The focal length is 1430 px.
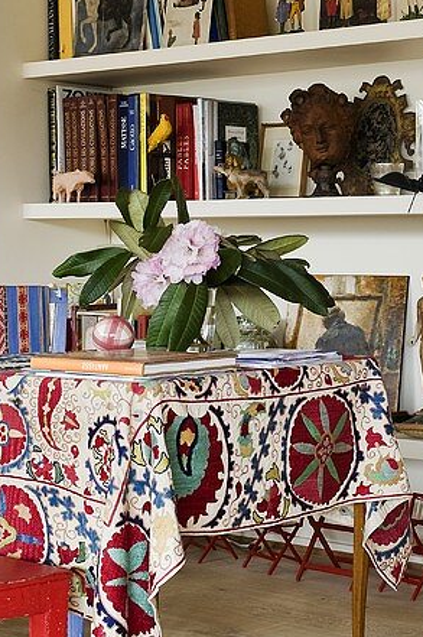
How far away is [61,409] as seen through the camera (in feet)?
8.96

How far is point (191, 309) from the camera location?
2.91 metres

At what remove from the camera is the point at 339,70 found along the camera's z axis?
461cm

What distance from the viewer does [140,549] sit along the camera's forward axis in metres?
2.57

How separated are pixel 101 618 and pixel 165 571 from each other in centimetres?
15

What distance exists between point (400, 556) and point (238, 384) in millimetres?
672

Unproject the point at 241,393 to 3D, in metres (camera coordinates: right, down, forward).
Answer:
(0.06, 0.14, 2.75)

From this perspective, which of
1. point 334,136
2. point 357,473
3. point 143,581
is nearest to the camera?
point 143,581

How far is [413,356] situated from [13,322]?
4.35 feet

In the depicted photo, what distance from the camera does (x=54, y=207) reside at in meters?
4.86

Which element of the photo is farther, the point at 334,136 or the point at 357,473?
the point at 334,136

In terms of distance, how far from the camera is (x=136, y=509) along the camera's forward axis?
8.44 ft

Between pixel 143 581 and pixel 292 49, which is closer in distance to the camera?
pixel 143 581

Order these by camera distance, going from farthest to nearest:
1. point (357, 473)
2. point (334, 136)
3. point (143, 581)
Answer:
point (334, 136) > point (357, 473) > point (143, 581)

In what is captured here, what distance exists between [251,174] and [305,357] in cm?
156

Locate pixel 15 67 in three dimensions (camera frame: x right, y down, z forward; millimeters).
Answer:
(-676, -866, 4919)

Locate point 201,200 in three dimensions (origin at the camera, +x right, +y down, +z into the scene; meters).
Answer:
(-0.03, -0.39, 4.66)

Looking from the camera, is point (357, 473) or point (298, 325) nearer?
point (357, 473)

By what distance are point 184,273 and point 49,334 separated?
1108 mm

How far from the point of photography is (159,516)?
2553mm

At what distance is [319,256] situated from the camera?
4766 mm

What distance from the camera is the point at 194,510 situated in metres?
2.68

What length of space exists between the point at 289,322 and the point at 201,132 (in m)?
0.69
